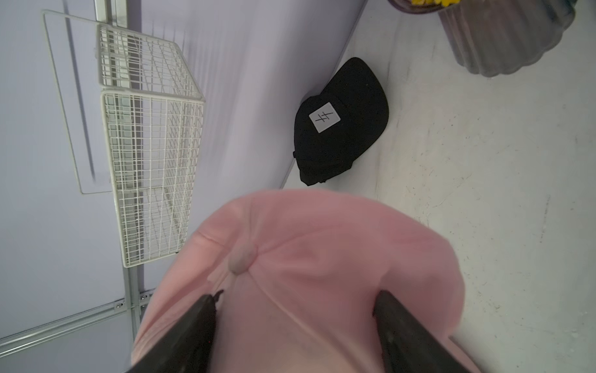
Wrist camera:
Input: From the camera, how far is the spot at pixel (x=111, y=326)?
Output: Roughly 643 millimetres
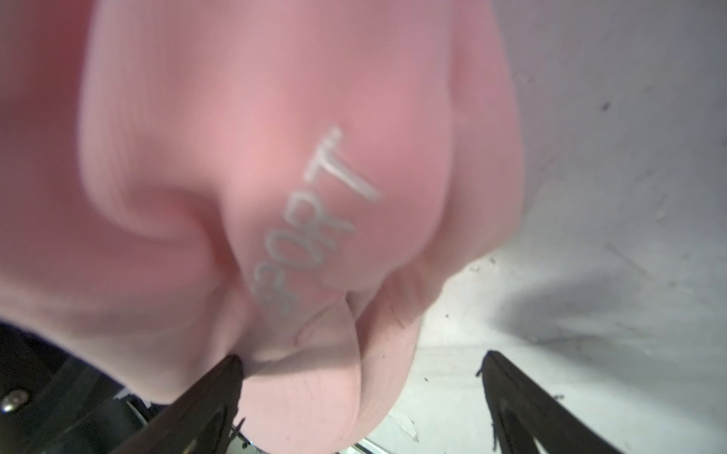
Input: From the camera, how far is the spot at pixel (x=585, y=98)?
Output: Roughly 74 millimetres
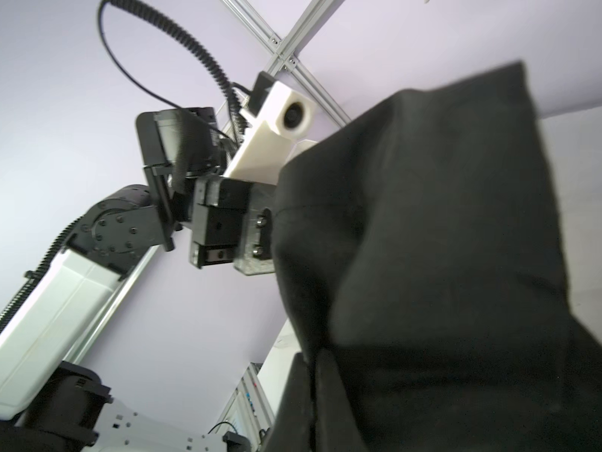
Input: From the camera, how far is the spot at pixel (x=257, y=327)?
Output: Roughly 760 millimetres
